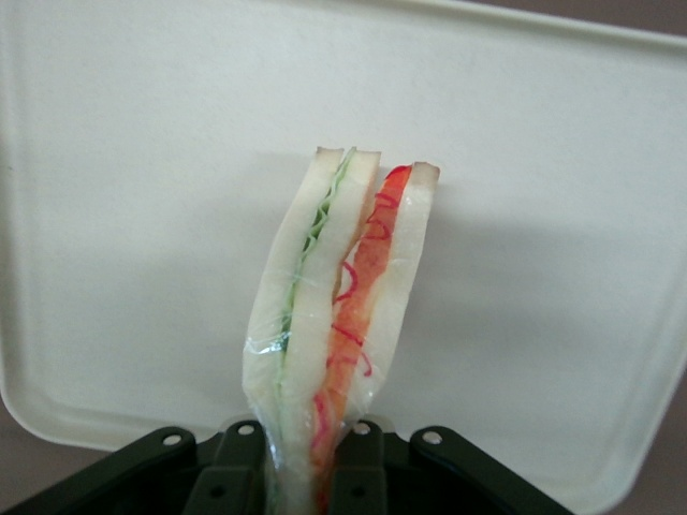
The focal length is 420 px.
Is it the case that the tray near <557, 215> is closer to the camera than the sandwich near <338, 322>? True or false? false
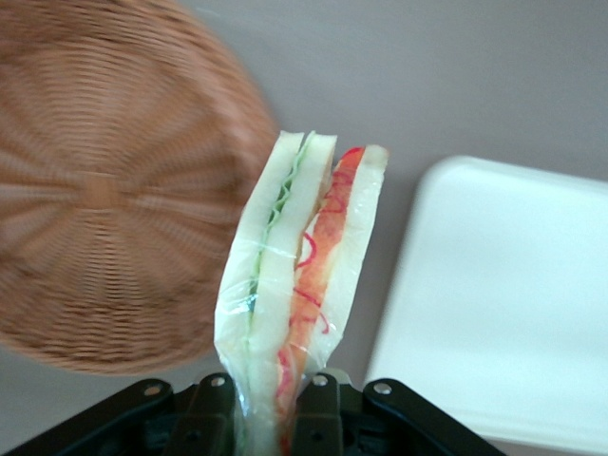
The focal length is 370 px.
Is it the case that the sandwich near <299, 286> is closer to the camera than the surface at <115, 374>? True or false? true
